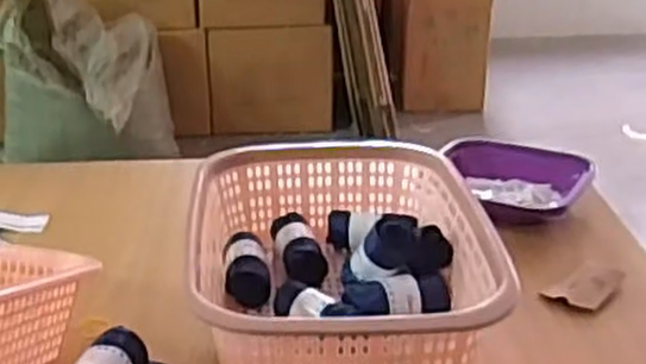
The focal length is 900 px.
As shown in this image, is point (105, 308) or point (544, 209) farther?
point (544, 209)

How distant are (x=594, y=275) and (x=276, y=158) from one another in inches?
13.91

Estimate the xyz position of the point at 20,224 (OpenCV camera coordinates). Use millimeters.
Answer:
(-373, 53, 1084)

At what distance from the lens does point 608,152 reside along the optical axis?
2867 mm

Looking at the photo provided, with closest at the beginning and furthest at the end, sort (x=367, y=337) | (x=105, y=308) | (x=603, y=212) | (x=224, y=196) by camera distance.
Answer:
(x=367, y=337)
(x=105, y=308)
(x=224, y=196)
(x=603, y=212)

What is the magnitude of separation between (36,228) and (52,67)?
1819 millimetres

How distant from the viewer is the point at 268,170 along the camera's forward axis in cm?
103.7

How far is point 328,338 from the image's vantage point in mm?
731

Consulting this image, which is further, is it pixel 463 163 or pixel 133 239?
pixel 463 163

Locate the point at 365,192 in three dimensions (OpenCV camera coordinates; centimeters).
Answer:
(4.6, 1.1, 103.8)

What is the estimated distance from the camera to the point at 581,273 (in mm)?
953

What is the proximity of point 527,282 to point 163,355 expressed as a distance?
1.248 ft

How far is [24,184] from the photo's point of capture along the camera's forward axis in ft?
3.994

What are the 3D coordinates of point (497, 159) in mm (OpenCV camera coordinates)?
(217, -29, 1177)

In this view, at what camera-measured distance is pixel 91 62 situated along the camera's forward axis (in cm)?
281.9

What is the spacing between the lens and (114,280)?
97.6cm

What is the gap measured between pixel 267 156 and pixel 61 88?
76.96 inches

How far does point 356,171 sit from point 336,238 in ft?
0.288

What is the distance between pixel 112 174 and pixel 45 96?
1.648m

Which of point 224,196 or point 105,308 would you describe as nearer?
point 105,308

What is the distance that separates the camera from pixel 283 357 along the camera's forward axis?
737mm

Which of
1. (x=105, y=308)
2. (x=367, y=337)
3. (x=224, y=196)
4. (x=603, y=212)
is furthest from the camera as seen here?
(x=603, y=212)

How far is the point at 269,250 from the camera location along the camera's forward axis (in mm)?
991
